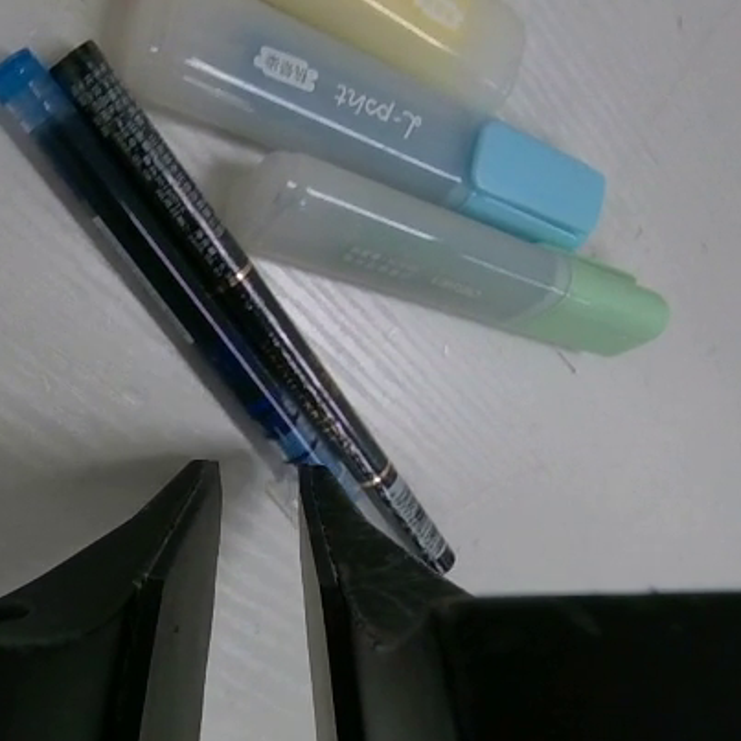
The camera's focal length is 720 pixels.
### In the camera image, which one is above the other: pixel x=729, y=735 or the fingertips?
The fingertips

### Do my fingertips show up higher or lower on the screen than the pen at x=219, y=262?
Lower

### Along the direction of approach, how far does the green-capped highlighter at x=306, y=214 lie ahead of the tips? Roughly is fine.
Roughly 3 centimetres

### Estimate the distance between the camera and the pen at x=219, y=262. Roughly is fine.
Roughly 14 centimetres

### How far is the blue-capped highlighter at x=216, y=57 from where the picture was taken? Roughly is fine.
Roughly 13 centimetres

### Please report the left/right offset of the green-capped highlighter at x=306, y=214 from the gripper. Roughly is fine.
1 centimetre right

